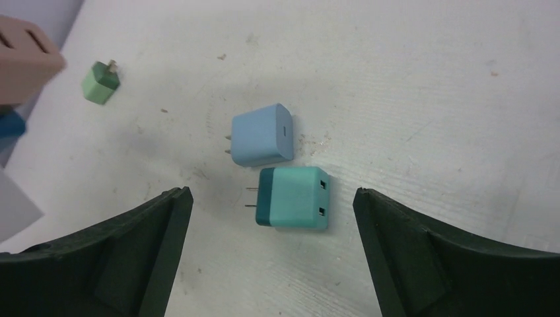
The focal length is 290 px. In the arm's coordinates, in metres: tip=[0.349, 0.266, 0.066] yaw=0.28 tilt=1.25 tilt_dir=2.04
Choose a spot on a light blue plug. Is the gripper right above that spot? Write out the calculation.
Light blue plug: pixel (261, 127)
Spot straight below the gripper: (304, 204)
Error right in the image ≈ -0.033 m
Error up in the image ≈ 0.060 m
Image right, in the arm's axes = (cos(yaw), sin(yaw)) = (cos(0.28), sin(0.28)) = (0.961, 0.276)
Image up, in the arm's axes = (-sin(yaw), cos(yaw)) = (-0.276, 0.961)
Move = error right · image right + error up · image up = -0.033 · (0.961, 0.276) + 0.060 · (-0.276, 0.961) = (-0.048, 0.049) m
New position = tip + move = (0.349, 0.266) + (-0.048, 0.049) = (0.301, 0.315) m
Length of the move = √((-0.048)² + 0.049²) = 0.069 m
Lined up (within 0.02 m)? 0.069 ≥ 0.02, so no
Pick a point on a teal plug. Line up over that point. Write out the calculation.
Teal plug: pixel (294, 187)
Spot straight below the gripper: (304, 204)
Error right in the image ≈ -0.006 m
Error up in the image ≈ 0.011 m
Image right, in the arm's axes = (cos(yaw), sin(yaw)) = (cos(0.28), sin(0.28)) = (0.961, 0.276)
Image up, in the arm's axes = (-sin(yaw), cos(yaw)) = (-0.276, 0.961)
Move = error right · image right + error up · image up = -0.006 · (0.961, 0.276) + 0.011 · (-0.276, 0.961) = (-0.009, 0.009) m
New position = tip + move = (0.349, 0.266) + (-0.009, 0.009) = (0.340, 0.275) m
Length of the move = √((-0.009)² + 0.009²) = 0.013 m
Lined up to begin with (within 0.02 m)? 0.013 < 0.02, so yes
